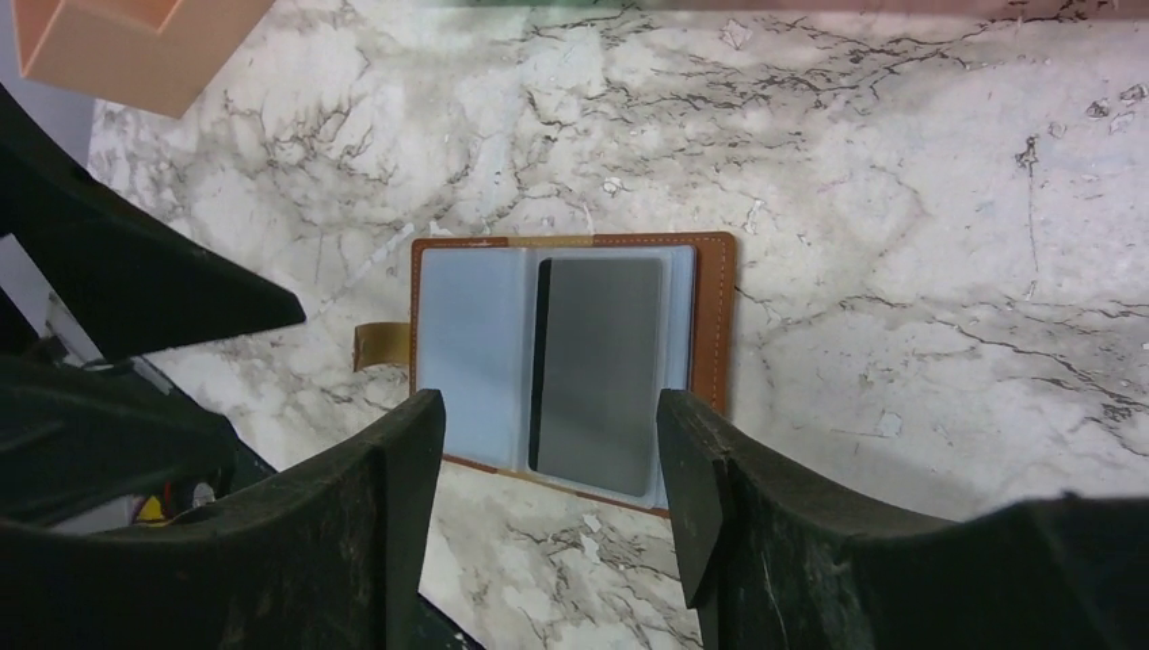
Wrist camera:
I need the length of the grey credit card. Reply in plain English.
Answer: The estimated length of the grey credit card is 0.086 m.
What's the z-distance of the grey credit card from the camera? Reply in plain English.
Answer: Seen from the camera, the grey credit card lies at a depth of 0.223 m.
